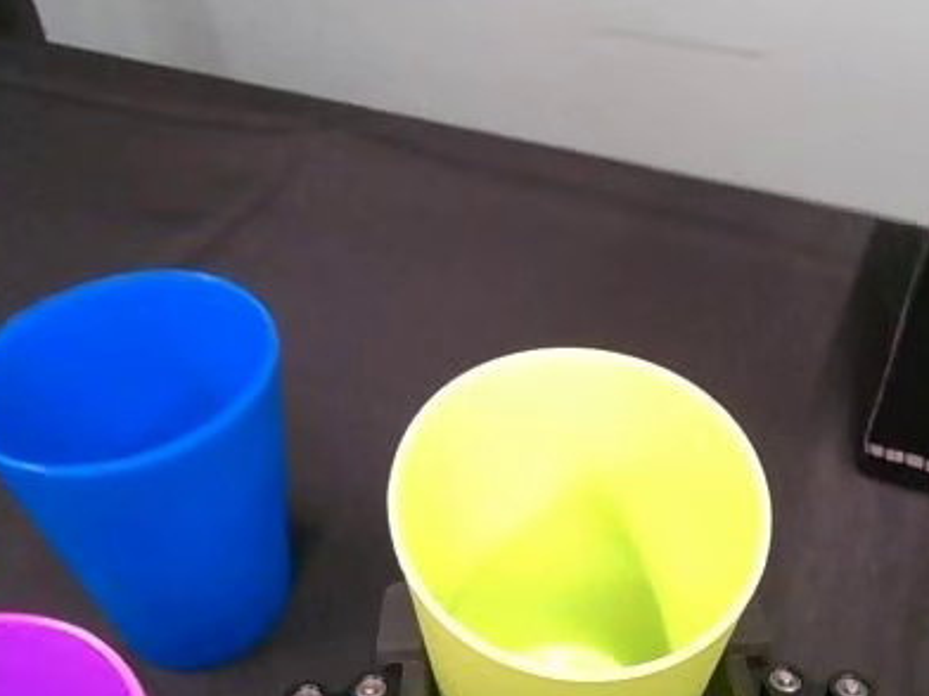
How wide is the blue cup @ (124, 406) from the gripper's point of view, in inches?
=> About 2.3 inches
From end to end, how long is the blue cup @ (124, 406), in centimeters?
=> About 9.1 centimeters
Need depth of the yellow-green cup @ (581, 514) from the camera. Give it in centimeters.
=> About 17.5 centimeters
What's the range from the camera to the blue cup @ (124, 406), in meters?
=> About 0.232 meters
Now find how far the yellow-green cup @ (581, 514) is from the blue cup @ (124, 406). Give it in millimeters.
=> About 124 millimeters
